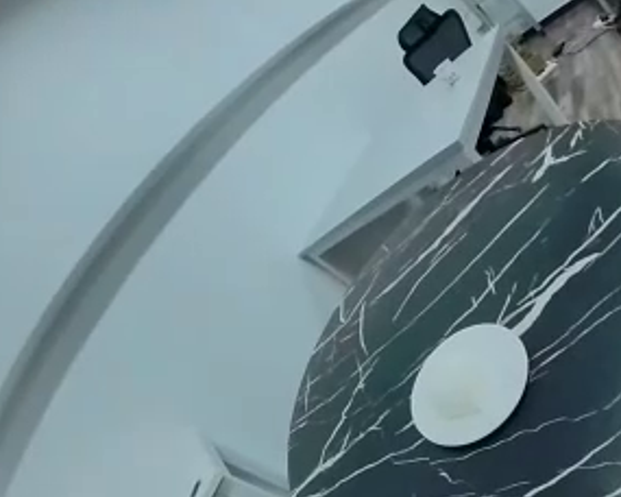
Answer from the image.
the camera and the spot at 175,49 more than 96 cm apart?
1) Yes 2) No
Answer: 1
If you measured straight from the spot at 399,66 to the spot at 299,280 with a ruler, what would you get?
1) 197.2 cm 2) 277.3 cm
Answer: 1
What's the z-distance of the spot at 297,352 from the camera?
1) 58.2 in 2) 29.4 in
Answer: 1
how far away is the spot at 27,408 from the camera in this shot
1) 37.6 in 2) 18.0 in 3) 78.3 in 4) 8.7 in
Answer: 1
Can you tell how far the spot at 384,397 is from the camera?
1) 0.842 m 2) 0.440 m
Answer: 2
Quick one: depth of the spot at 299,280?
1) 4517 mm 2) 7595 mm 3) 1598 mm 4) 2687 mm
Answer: 3
